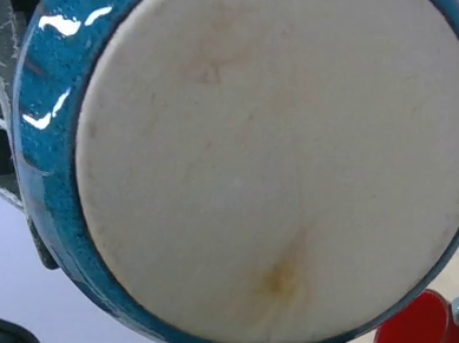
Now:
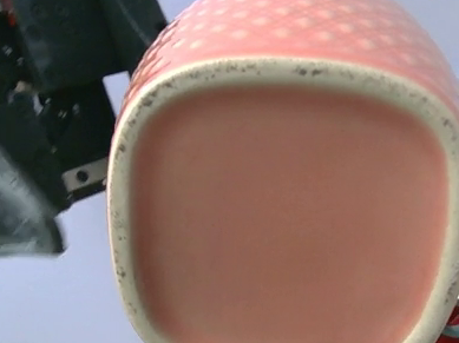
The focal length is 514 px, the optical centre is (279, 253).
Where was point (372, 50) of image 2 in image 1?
out of view
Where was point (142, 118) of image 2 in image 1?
moved
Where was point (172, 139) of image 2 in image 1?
moved
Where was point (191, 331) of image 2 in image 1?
moved
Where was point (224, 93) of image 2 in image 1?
moved
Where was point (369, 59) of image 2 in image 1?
out of view
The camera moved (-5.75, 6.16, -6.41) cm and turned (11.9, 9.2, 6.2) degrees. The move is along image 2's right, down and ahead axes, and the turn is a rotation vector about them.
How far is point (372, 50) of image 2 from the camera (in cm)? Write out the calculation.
In image 1: out of view, so can't triangulate
Depth by eye ≈ 6.9 cm
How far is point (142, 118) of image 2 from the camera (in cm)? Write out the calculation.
In image 1: it moved, so can't triangulate
Depth by eye ≈ 6.8 cm
